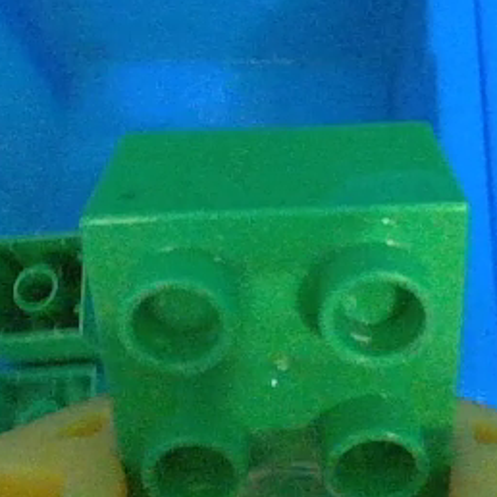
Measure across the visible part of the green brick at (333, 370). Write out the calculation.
Actual span: about 3.2 cm
Opposite edges: (111, 380), (457, 366)
Apparent span = sqrt((457 - 111)^2 + (380 - 366)^2) = 346 px
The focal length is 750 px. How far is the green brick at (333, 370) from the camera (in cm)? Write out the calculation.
Depth = focal length * actual span / apparent span = 750 * 3.2 / 346 = 6.9 cm
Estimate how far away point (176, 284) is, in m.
0.060
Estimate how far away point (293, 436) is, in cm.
7.2
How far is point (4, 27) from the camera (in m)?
0.240
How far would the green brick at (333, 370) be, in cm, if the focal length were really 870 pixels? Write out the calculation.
Depth = focal length * actual span / apparent span = 870 * 3.2 / 346 = 8.0 cm
